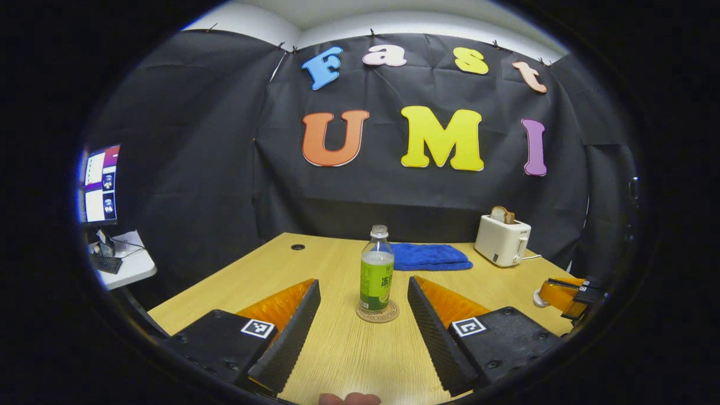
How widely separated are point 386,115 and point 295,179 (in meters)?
0.46

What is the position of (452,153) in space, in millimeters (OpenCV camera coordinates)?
(339, -205, 607)

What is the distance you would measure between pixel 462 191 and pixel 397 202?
25.1cm

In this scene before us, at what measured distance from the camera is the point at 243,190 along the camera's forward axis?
2.312 feet

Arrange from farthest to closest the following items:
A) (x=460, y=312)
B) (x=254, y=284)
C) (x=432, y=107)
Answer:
(x=432, y=107), (x=254, y=284), (x=460, y=312)

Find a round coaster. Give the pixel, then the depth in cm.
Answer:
(379, 317), 27.5 cm

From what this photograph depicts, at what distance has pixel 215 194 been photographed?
590 mm

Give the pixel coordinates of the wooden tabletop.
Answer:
(351, 354)

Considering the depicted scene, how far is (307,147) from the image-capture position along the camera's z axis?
2.321 feet

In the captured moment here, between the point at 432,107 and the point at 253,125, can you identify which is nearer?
the point at 432,107

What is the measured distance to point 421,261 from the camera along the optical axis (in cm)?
47.8

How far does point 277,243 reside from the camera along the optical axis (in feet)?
2.01

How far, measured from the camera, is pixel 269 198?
2.467ft

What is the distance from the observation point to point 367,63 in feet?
2.09

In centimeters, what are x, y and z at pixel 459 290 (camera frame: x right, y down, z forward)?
(22.7, 22.9, 34.2)

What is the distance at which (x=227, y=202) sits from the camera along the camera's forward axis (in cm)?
63.9

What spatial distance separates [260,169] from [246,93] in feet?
1.50

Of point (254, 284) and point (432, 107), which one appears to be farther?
point (432, 107)

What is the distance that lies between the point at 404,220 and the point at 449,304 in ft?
1.87
